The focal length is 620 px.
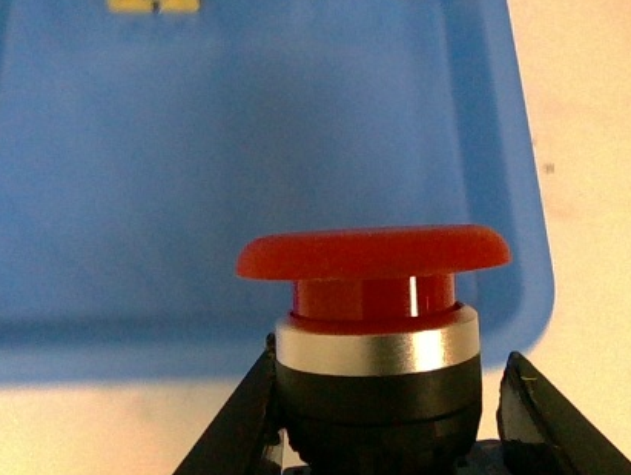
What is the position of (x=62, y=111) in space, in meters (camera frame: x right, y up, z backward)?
(-0.116, 0.058, -0.282)

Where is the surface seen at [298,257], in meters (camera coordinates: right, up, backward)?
(-0.002, -0.002, -0.076)

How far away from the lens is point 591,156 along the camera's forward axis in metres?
0.300

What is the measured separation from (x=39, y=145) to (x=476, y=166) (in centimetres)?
19.8

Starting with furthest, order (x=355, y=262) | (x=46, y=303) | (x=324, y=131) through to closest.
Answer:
(x=324, y=131) > (x=46, y=303) > (x=355, y=262)

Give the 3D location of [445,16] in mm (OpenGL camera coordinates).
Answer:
(68, 114, -312)

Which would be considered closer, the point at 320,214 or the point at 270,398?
the point at 270,398

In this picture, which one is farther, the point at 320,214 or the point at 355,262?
the point at 320,214

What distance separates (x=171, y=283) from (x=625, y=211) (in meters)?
0.216

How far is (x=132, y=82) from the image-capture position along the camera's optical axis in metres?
0.290

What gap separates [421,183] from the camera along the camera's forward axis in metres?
0.286

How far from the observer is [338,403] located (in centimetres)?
7.9

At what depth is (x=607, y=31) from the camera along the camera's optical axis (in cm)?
32.5

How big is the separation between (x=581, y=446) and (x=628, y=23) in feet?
1.055

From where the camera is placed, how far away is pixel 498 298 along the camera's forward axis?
250 mm

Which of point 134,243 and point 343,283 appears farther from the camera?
point 134,243

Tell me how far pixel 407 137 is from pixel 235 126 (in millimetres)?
82

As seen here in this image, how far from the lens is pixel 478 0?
28.9cm

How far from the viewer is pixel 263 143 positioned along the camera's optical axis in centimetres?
28.6

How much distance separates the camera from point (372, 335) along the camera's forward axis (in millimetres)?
78

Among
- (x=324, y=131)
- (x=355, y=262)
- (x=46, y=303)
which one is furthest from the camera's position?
(x=324, y=131)

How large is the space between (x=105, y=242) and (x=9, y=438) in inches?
3.32
